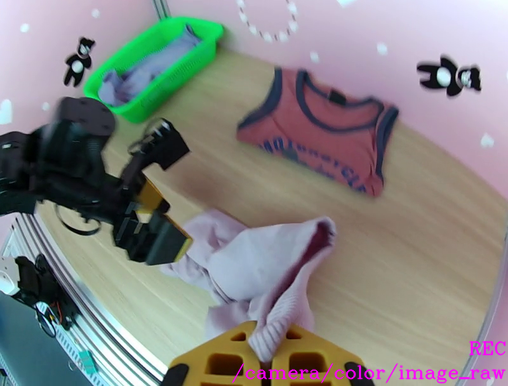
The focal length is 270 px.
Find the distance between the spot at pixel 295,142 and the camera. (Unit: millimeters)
From the viewpoint of this photo, the spot at pixel 295,142 is 506 millimetres away.

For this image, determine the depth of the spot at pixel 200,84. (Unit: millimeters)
Relative to the camera, the spot at pixel 200,84 sits at a depth of 623 millimetres.

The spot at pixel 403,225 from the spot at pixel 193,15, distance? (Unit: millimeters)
The Euclidean distance from the spot at pixel 403,225 to the spot at pixel 193,15 measures 770 millimetres.

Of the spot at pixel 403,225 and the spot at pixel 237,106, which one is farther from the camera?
In terms of distance to the camera, between the spot at pixel 237,106 and the spot at pixel 403,225 the larger belongs to the spot at pixel 237,106.

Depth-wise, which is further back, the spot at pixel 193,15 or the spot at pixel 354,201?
Between the spot at pixel 193,15 and the spot at pixel 354,201, the greater distance from the camera belongs to the spot at pixel 193,15.

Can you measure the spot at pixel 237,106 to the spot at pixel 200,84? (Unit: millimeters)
The distance of the spot at pixel 237,106 from the spot at pixel 200,84 is about 138 millimetres.

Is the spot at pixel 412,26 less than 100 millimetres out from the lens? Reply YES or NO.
NO

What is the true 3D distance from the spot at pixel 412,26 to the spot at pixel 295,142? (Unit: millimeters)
In the real scene, the spot at pixel 412,26 and the spot at pixel 295,142 are separated by 337 millimetres, point to point.

